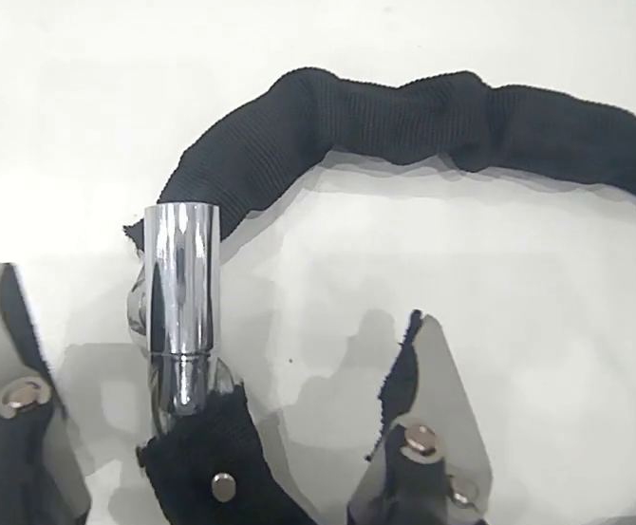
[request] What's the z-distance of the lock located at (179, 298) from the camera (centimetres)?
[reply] 10.0 centimetres.
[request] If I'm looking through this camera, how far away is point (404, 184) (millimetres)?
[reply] 160 millimetres.
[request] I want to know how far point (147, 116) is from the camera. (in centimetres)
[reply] 15.5 centimetres.
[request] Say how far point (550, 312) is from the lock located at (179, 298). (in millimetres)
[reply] 112 millimetres.
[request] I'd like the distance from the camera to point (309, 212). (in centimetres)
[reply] 15.2 centimetres.
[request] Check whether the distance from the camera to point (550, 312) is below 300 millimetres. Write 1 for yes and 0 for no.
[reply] 1
